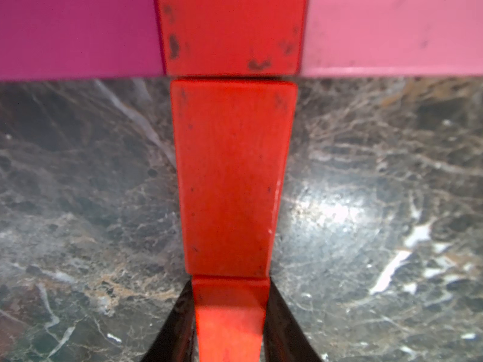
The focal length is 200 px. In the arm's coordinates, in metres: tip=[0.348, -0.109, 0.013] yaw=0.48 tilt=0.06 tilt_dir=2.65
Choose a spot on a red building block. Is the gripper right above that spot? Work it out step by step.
Red building block: at (230, 317)
Going straight down, the gripper lands at: (229, 290)
Offset right in the image ≈ 0.000 m
Offset up in the image ≈ 0.003 m
Image right, in the arm's axes = (cos(yaw), sin(yaw)) = (cos(0.48), sin(0.48)) = (0.887, 0.462)
Image up, in the arm's axes = (-sin(yaw), cos(yaw)) = (-0.462, 0.887)
Move = offset right * image right + offset up * image up = 0.000 * (0.887, 0.462) + 0.003 * (-0.462, 0.887) = (-0.001, 0.003) m
Target = tip + move = (0.348, -0.109) + (-0.001, 0.003) = (0.347, -0.106) m
Distance to move = sqrt((-0.001)^2 + 0.003^2) = 0.003 m
Lined up (within 0.02 m)? 0.003 < 0.02, so yes
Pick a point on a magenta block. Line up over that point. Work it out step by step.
Magenta block: at (51, 37)
Going straight down, the gripper lands at: (229, 290)
Offset right in the image ≈ -0.038 m
Offset up in the image ≈ 0.093 m
Image right, in the arm's axes = (cos(yaw), sin(yaw)) = (cos(0.48), sin(0.48)) = (0.887, 0.462)
Image up, in the arm's axes = (-sin(yaw), cos(yaw)) = (-0.462, 0.887)
Move = offset right * image right + offset up * image up = -0.038 * (0.887, 0.462) + 0.093 * (-0.462, 0.887) = (-0.077, 0.065) m
Target = tip + move = (0.348, -0.109) + (-0.077, 0.065) = (0.271, -0.044) m
Distance to move = sqrt((-0.077)^2 + 0.065^2) = 0.101 m
Already lined up (within 0.02 m)? 0.101 >= 0.02, so no
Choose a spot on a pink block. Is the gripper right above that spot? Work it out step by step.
Pink block: at (414, 34)
Going straight down, the gripper lands at: (229, 290)
Offset right in the image ≈ 0.038 m
Offset up in the image ≈ 0.093 m
Image right, in the arm's axes = (cos(yaw), sin(yaw)) = (cos(0.48), sin(0.48)) = (0.887, 0.462)
Image up, in the arm's axes = (-sin(yaw), cos(yaw)) = (-0.462, 0.887)
Move = offset right * image right + offset up * image up = 0.038 * (0.887, 0.462) + 0.093 * (-0.462, 0.887) = (-0.009, 0.100) m
Target = tip + move = (0.348, -0.109) + (-0.009, 0.100) = (0.339, -0.009) m
Distance to move = sqrt((-0.009)^2 + 0.100^2) = 0.100 m
Lined up (within 0.02 m)? 0.100 >= 0.02, so no
